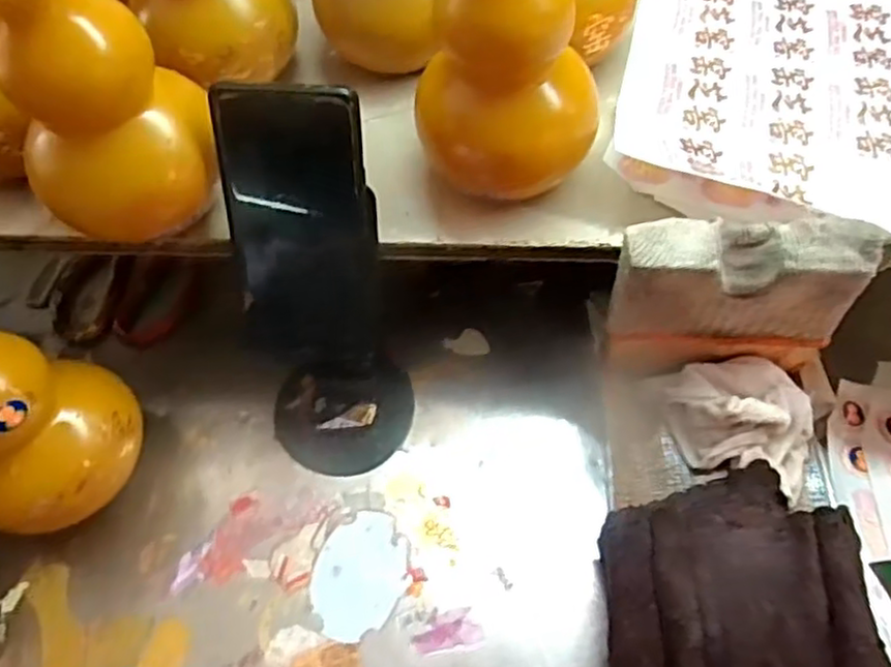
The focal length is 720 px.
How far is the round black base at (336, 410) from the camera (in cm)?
48.2
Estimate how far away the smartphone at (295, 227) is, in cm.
40.5
